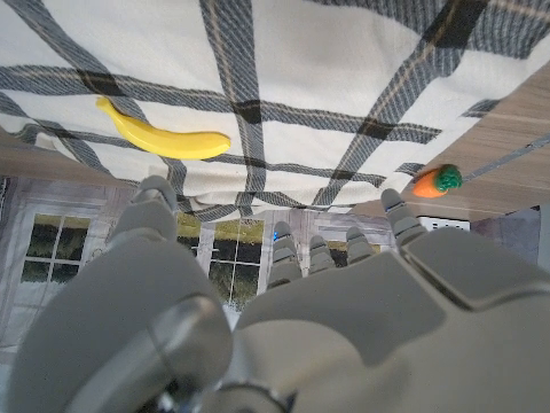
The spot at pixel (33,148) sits 57.0 centimetres from the camera.
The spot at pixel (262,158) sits 45.2 centimetres from the camera.
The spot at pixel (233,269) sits 74.9 centimetres from the camera.
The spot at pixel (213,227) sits 78.4 centimetres from the camera.
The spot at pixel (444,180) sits 39.2 centimetres from the camera.
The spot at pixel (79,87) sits 31.8 centimetres from the camera.
